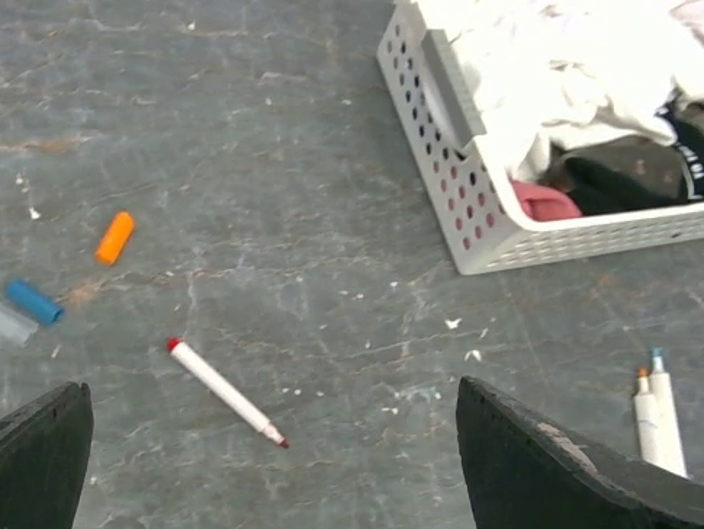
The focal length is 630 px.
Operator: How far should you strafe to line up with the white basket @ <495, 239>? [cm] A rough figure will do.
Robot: 13 centimeters right.
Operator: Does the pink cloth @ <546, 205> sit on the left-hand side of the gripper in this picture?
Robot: No.
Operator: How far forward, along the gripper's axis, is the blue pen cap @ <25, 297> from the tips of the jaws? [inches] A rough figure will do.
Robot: 6 inches.
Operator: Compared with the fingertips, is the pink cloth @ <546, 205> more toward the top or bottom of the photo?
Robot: Top.
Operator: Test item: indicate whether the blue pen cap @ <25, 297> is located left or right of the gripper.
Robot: Left.
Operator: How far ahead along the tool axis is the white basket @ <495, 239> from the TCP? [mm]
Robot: 193 millimeters.
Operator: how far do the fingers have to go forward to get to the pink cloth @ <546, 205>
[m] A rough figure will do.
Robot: 0.19 meters.
